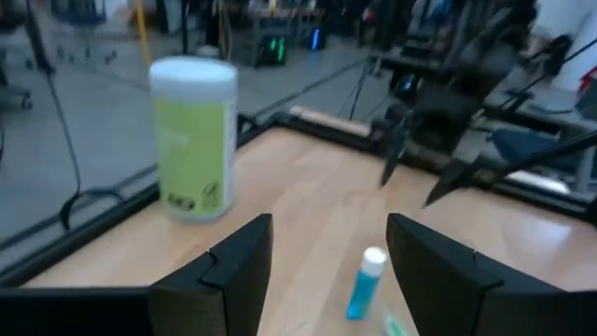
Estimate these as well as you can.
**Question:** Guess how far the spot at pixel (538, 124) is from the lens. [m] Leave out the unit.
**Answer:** 1.051

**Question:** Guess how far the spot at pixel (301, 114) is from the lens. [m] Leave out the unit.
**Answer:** 0.866

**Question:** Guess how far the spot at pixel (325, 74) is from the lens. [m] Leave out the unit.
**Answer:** 4.876

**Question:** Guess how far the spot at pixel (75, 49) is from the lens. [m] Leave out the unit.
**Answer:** 4.034

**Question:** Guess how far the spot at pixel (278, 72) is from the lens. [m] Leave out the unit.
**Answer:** 4.536

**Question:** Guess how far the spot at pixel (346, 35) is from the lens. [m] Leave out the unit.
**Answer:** 5.916

